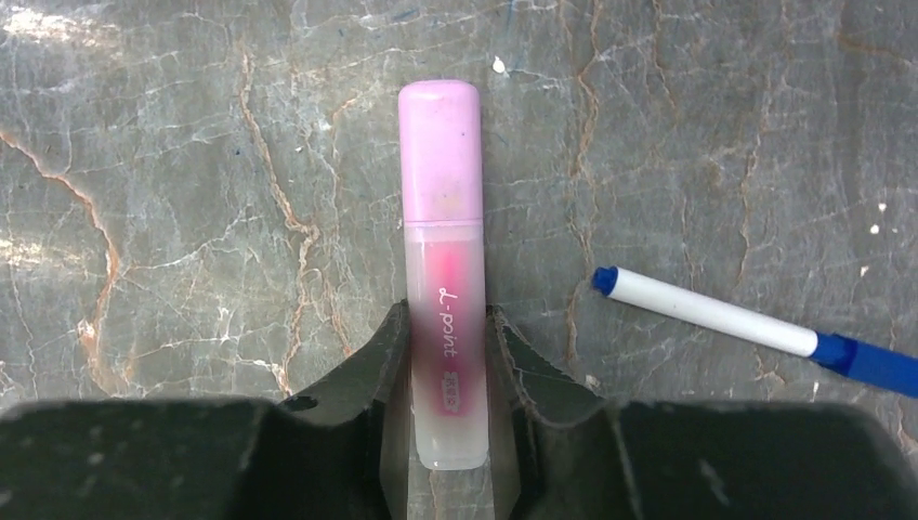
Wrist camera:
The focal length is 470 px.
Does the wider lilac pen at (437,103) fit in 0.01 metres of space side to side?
no
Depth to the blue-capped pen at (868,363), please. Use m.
about 0.141 metres
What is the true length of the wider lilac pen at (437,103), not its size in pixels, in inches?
about 4.6 inches
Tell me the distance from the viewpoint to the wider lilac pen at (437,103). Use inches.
about 5.1 inches
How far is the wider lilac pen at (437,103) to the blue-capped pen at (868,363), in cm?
about 15.1 centimetres
